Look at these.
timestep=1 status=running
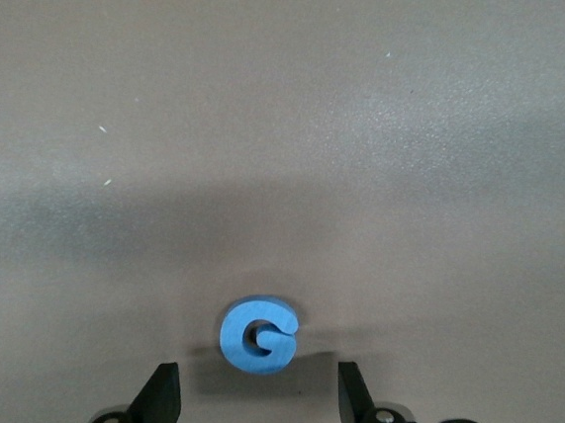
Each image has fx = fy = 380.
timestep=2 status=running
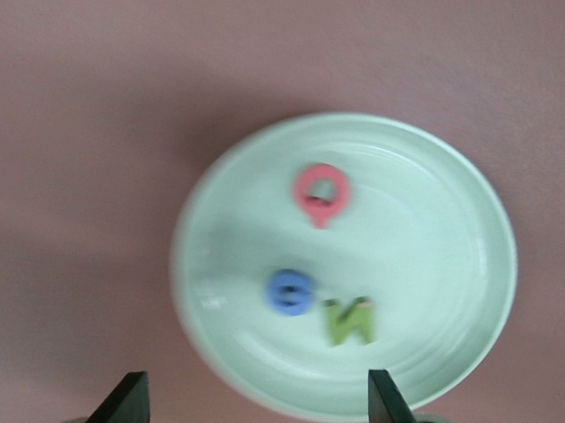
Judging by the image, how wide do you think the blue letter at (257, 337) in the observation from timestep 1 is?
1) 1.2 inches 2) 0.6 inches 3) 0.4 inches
1
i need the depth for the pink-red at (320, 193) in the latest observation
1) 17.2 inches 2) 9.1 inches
2
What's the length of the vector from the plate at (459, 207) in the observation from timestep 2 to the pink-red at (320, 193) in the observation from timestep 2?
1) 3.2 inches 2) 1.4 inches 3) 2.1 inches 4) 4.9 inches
1
